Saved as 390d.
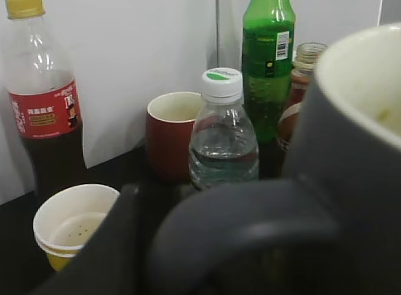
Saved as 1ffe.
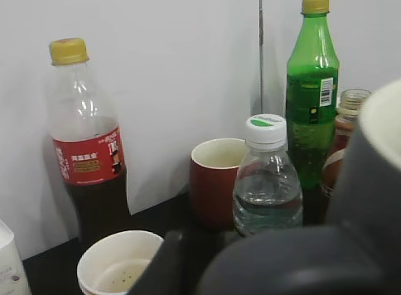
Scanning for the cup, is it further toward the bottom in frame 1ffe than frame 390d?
yes
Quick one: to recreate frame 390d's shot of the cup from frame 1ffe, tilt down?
yes
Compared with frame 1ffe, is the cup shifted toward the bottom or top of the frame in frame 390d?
top
